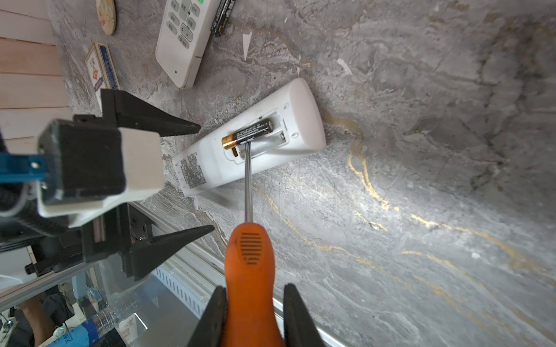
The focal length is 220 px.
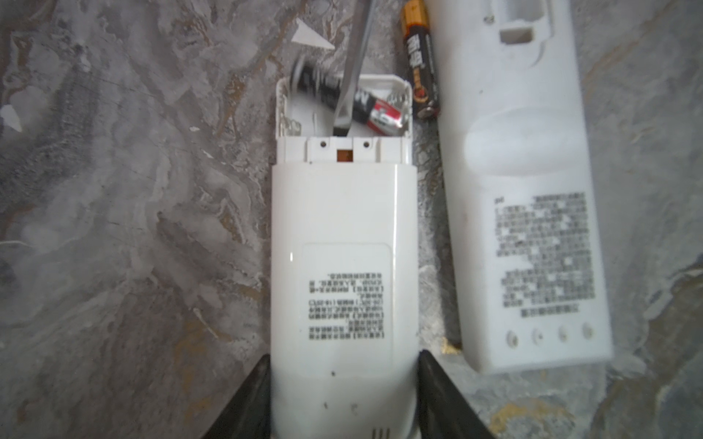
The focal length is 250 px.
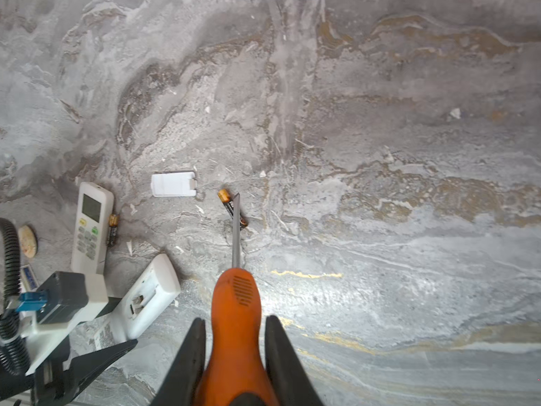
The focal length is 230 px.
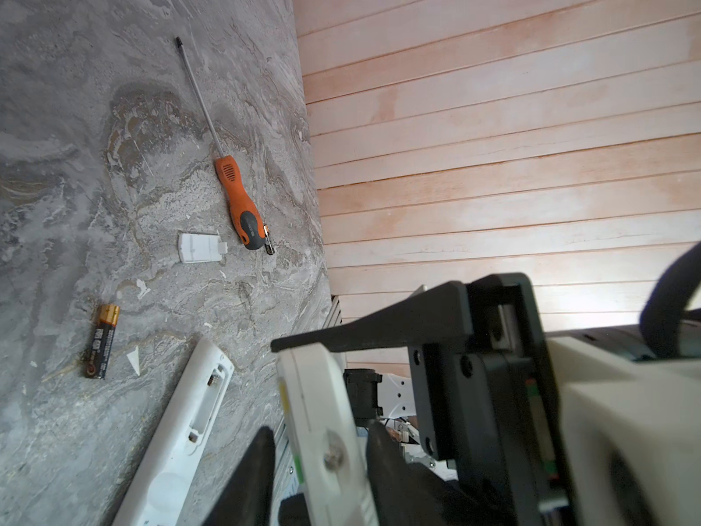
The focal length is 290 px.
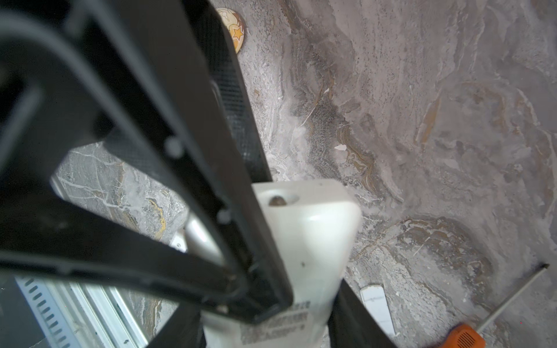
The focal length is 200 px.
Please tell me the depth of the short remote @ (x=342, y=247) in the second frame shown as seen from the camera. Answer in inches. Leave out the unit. 3.4
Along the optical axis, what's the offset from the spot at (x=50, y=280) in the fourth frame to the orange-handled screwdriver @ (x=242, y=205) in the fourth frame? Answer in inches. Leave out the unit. 6.7
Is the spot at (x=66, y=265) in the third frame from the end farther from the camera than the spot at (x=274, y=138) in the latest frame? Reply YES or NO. YES
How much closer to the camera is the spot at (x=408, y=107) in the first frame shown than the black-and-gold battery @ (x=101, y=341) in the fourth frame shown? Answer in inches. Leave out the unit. 1.3
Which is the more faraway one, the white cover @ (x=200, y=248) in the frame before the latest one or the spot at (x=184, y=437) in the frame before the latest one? white cover @ (x=200, y=248) in the frame before the latest one
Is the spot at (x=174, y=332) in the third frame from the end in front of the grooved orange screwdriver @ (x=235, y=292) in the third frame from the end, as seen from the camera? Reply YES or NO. NO
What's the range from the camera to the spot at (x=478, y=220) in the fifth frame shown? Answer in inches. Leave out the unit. 8.3
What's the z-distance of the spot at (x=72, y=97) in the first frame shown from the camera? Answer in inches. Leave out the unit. 17.5
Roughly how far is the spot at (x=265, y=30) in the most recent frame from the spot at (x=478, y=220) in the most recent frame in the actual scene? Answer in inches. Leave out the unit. 12.1
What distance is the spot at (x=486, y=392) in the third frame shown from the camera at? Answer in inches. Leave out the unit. 7.8
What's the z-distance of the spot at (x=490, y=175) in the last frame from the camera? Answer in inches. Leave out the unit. 8.1
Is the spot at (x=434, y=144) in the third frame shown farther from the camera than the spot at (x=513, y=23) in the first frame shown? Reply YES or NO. YES
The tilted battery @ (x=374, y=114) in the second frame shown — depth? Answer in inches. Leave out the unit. 3.7
